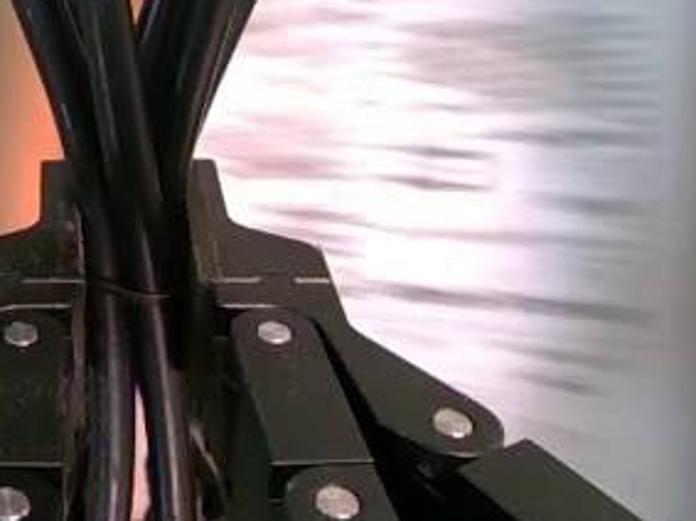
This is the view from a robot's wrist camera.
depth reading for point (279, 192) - 0.300 m.
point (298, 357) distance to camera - 0.118 m.
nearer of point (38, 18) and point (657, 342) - Point (38, 18).
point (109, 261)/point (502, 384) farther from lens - Point (502, 384).
